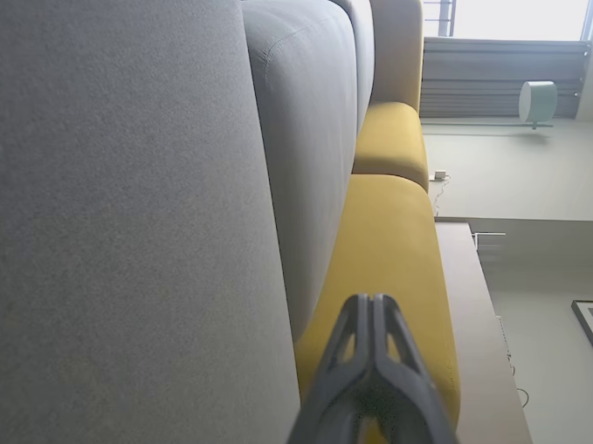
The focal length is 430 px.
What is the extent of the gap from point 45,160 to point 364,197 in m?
1.286

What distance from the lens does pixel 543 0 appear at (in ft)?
9.383

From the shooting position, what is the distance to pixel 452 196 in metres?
2.016

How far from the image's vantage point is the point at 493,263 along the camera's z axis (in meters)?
1.926

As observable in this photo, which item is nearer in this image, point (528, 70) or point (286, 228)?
point (286, 228)

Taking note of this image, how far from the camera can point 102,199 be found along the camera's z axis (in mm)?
211

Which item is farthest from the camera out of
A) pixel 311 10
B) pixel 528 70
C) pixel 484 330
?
pixel 528 70

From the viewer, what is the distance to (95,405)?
20.9 centimetres

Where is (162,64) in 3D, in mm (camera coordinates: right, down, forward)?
(-75, -89, 257)

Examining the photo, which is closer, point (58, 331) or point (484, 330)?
point (58, 331)

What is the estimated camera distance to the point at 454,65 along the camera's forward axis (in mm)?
3095

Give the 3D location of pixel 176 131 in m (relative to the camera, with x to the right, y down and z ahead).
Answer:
(-0.071, -0.055, 0.273)

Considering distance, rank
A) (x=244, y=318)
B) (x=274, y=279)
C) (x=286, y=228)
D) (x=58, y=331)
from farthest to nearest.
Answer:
(x=286, y=228), (x=274, y=279), (x=244, y=318), (x=58, y=331)

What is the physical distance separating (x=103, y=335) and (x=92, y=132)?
94 mm

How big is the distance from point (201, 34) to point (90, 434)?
0.823ft

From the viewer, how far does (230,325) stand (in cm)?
35.4

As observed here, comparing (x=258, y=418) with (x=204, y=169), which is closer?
(x=204, y=169)

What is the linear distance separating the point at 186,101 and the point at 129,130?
0.065 m

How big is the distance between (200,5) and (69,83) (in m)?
0.149

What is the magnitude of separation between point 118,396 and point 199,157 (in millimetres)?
154

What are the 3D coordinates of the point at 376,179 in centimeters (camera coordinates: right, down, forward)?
(29.6, -16.1, 155.1)

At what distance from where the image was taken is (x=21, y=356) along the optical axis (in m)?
0.172

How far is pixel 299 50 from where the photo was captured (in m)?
0.724
